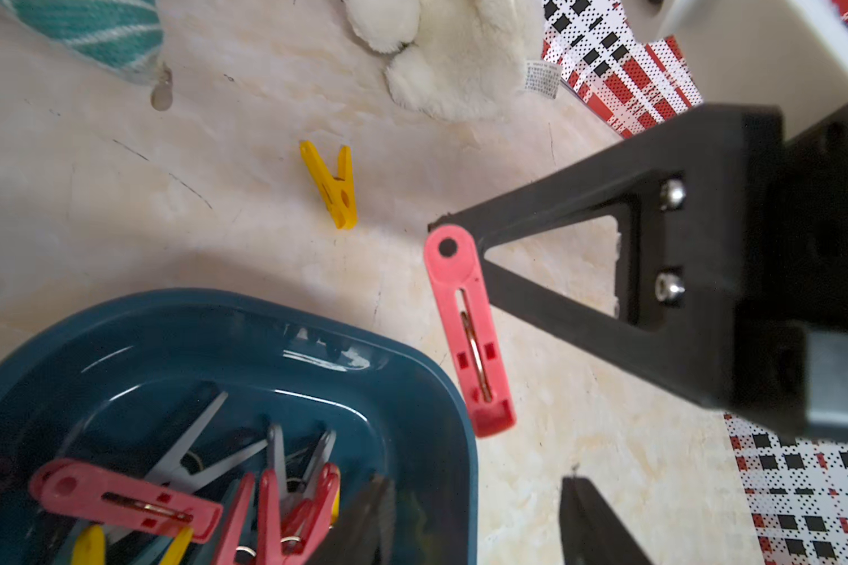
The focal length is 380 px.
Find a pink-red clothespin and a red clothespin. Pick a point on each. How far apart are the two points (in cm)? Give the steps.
Pink-red clothespin: pixel (75, 489), depth ≈ 11.2 cm
Red clothespin: pixel (452, 263), depth ≈ 8.9 cm
Gap in the image plane ≈ 12.9 cm
Depth gap = 11.2 - 8.9 = 2.3 cm
Distance = √(gap in the image plane² + depth gap²) = √(12.9² + 2.3²) = 13.1 cm
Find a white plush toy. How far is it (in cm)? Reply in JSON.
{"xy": [452, 1], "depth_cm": 28.6}
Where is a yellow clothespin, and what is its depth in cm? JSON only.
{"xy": [339, 195], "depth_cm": 23.8}
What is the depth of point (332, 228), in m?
0.24
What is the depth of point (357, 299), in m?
0.24
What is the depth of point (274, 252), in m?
0.21
